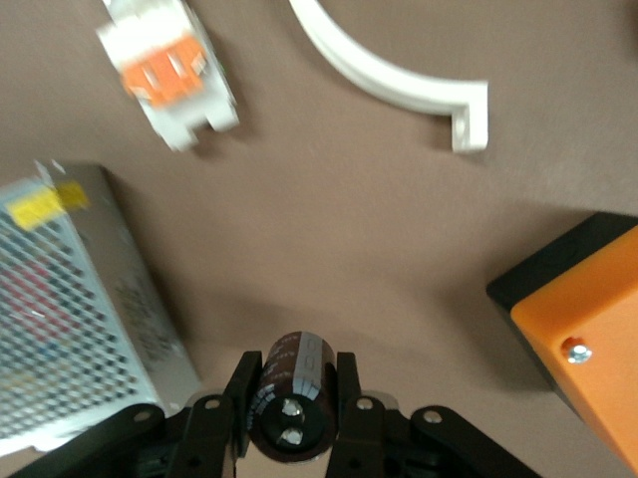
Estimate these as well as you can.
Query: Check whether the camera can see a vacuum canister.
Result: No.
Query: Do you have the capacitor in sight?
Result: Yes.
